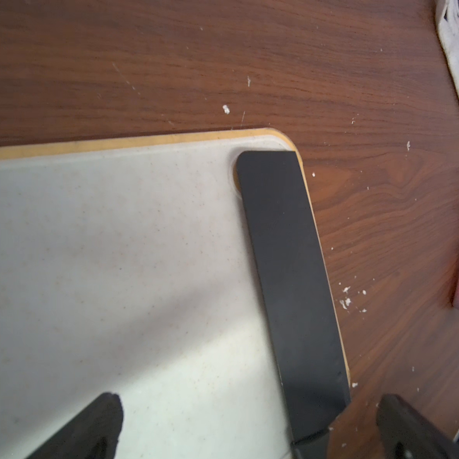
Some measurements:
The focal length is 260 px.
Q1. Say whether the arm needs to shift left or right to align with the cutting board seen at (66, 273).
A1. Left.

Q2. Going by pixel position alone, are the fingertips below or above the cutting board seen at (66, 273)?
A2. Below.

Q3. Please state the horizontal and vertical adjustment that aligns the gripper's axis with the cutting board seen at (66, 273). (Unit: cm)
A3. Left: 7.7 cm, up: 2.8 cm.

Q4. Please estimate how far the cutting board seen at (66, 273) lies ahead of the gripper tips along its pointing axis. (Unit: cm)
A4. Around 3.1 cm.

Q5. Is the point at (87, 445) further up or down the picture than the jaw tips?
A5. Down.

